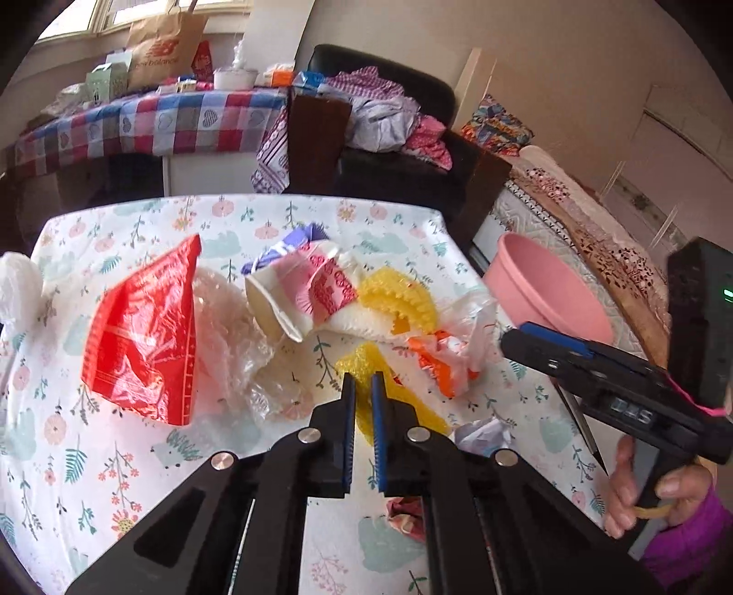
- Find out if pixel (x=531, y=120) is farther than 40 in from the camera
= Yes
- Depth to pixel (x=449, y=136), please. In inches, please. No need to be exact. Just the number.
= 42
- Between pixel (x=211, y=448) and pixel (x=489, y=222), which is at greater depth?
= pixel (x=489, y=222)
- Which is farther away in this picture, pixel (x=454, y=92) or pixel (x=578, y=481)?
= pixel (x=454, y=92)
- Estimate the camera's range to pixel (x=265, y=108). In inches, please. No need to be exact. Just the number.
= 26
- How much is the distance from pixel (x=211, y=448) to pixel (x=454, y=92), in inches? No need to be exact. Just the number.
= 73
